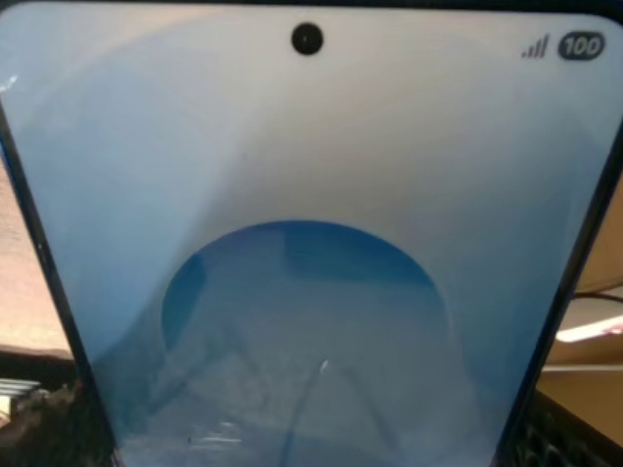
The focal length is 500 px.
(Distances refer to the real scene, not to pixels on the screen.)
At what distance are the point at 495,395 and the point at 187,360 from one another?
0.172 feet

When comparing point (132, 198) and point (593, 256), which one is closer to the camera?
point (132, 198)

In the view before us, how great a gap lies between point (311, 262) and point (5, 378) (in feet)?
1.43

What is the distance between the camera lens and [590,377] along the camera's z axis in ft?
2.52

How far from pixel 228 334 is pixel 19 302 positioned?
0.29 meters

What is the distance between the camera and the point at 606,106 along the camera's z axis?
0.06 meters

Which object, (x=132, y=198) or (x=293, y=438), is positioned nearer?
(x=132, y=198)

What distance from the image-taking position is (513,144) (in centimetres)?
6.1

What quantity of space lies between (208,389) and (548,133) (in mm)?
67

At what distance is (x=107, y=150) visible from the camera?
6.4 centimetres

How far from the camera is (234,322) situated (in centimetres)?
7.8

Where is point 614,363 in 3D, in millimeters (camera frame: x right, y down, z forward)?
(459, 197, 742)

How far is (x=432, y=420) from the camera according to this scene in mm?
88

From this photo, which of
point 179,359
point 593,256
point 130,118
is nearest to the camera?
point 130,118

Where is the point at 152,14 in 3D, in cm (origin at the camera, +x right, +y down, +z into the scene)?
(-1.8, -2.4, 5.5)

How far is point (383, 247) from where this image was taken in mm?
70

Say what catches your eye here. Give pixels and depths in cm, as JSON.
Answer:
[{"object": "phone", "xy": [308, 187], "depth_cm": 6.6}]

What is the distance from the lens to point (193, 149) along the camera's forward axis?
6.3cm
